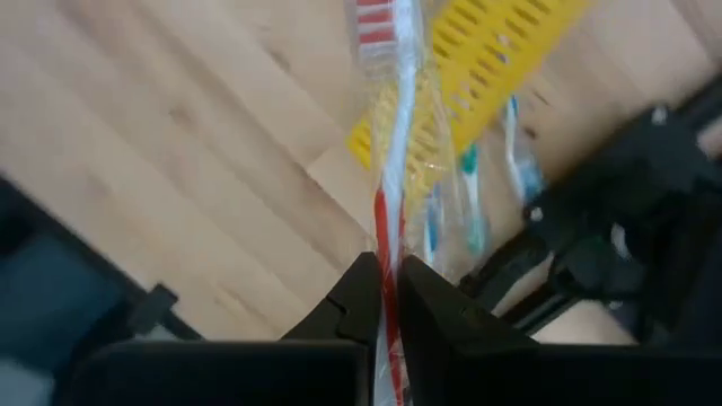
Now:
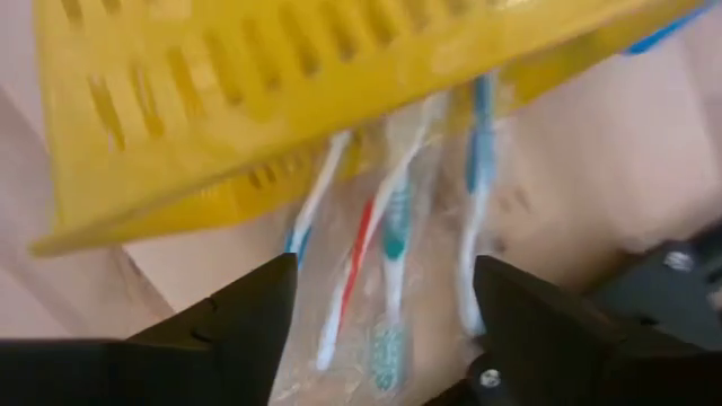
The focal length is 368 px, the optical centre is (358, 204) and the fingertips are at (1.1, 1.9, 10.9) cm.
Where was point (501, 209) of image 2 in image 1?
[528, 108]
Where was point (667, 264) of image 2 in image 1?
[653, 121]
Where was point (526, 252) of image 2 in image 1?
[554, 137]
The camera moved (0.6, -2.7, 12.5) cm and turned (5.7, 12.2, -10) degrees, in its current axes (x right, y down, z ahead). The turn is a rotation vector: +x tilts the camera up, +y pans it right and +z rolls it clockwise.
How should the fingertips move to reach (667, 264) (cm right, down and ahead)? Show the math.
Match in image 1: (653, 121)
Lens distortion: small
Corrected for the turn = (653, 121) rotated by (-5.7, -12.2, 10) degrees = (545, 206)
Shift in x = 545 - 667 = -122 px
Pixels from centre = 545 - 358 = 187 px
Depth = (focal length × move right - pixels from centre × move ahead) / shift = (368 × 0.6 - 187 × 12.5) / (-122) = (220.8 - 2337.5) / (-122) = -2116.7 / (-122) = 17.3 cm
Right of the camera ≈ 14.7 cm
Down from the camera ≈ 2.9 cm
From the fingertips = (right, down, depth) - fingertips = (14.7, 2.9, 17.3) - (1.1, 1.9, 10.9) = (13.6, 1.0, 6.4) cm
Would the fingertips close on that exact spot? no
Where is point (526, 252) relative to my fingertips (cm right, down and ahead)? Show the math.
Match in image 1: (554, 137)
Lens distortion: small
Corrected for the turn = (554, 137) rotated by (-5.7, -12.2, 10) degrees = (466, 203)
Shift in x = 466 - 526 = -60 px
Pixels from centre = 466 - 358 = 108 px
Depth = (focal length × move right - pixels from centre × move ahead) / shift = (368 × 0.6 - 108 × 12.5) / (-60) = (220.8 - 1350) / (-60) = -1129.2 / (-60) = 18.8 cm
Right of the camera = (x - centre x) × depth / focal length = (526 - 358) × 18.8 / 368 = 8.6 cm
Down from the camera = (y - centre y) × depth / focal length = (252 - 204) × 18.8 / 368 = 2.5 cm
From the fingertips = (right, down, depth) - fingertips = (8.6, 2.5, 18.8) - (1.1, 1.9, 10.9) = (7.5, 0.6, 7.9) cm
Would the fingertips close on that exact spot? no
